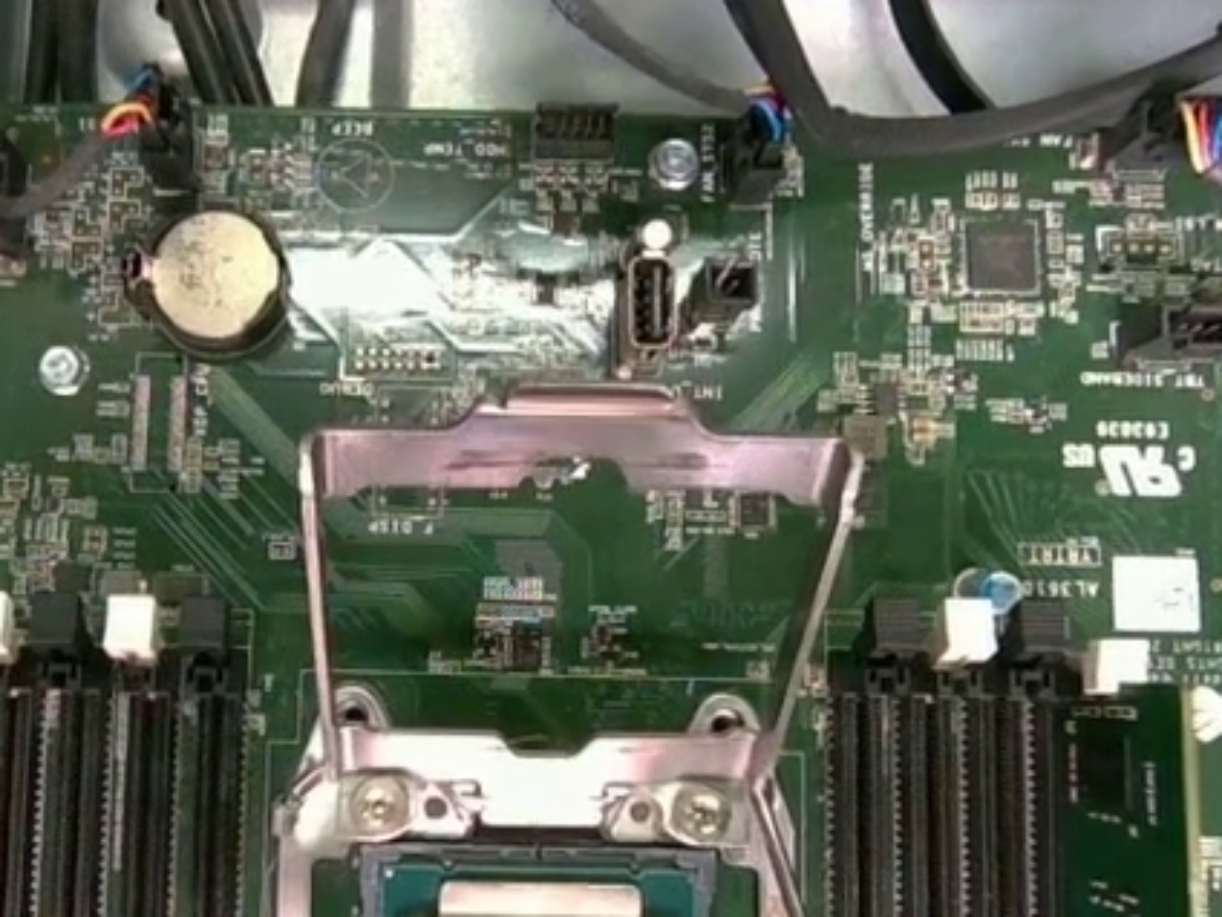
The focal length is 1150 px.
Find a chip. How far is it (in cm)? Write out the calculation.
Pixel: (998, 246)
Endpoints: (964, 256), (1038, 256)
Span in the image = 1038 - 964 = 74 px
Actual span ~ 1.2 cm
Distance from the camera = focal length * actual span / span in the image = 1150 * 1.2 / 74 = 18.6 cm
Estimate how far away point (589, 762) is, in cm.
16.3
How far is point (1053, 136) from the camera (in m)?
0.180
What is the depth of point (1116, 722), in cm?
15.2
